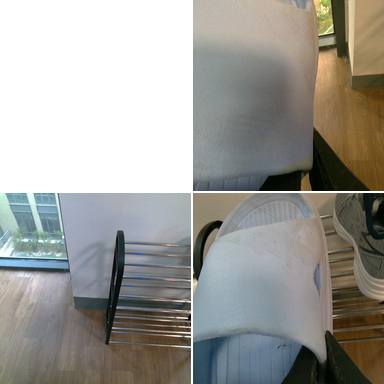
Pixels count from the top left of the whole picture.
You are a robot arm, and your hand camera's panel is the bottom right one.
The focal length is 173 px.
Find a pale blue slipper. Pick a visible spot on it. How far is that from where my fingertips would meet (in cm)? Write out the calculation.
Where the fingertips would meet: at (319, 336), depth ≈ 10.0 cm
Pale blue slipper: at (263, 287), depth ≈ 7.9 cm
Ahead = object depth - fingertip depth = 7.9 - 10.0 = -2.1 cm
Right of the fingertips ≈ -2.7 cm
Down from the fingertips ≈ -2.7 cm
Straight-line distance = sqrt(ahead^2 + right^2 + down^2) = sqrt((-2.1)^2 + (-2.7)^2 + (-2.7)^2) = 4.4 cm
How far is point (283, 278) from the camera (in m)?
0.083
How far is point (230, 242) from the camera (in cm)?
9.7
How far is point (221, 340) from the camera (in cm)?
12.8
